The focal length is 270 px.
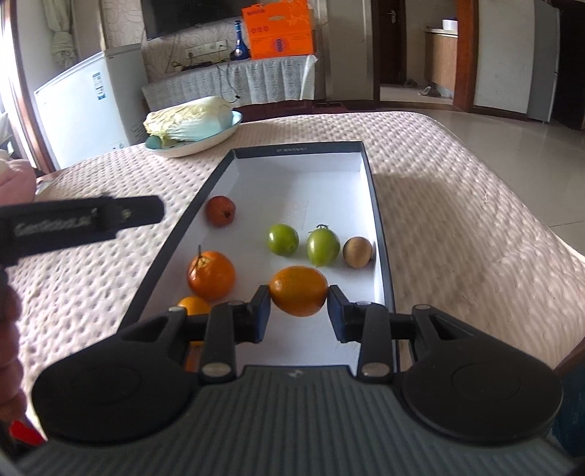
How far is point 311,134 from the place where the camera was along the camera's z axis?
46.0 centimetres

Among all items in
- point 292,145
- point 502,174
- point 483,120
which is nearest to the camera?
point 292,145

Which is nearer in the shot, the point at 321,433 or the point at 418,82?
the point at 321,433

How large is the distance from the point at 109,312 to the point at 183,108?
0.387m

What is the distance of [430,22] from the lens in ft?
7.670

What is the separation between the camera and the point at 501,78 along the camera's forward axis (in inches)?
68.31

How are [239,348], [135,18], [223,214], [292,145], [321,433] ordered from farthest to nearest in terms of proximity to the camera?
[135,18], [292,145], [223,214], [239,348], [321,433]

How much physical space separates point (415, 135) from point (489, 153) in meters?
1.492

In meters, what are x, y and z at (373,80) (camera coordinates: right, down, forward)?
(0.610, -1.147, 1.876)

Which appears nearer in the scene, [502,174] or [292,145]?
[292,145]

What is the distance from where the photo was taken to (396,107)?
211.8cm

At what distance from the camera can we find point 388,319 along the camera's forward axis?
8.1cm

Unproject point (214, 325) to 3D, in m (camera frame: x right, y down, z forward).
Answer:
(-0.025, 0.031, 0.076)

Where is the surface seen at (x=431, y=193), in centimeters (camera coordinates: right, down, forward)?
(15.9, -3.7, 29.2)

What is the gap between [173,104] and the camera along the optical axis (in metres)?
1.619

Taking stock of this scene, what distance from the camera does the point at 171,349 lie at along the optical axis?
63mm

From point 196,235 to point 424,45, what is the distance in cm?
362.2

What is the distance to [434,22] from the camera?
231.9cm

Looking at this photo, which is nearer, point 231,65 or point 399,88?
point 231,65

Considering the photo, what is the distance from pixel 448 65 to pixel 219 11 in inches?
91.49

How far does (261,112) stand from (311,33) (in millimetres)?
629

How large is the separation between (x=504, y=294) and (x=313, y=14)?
207.8 cm

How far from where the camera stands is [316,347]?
0.547 feet
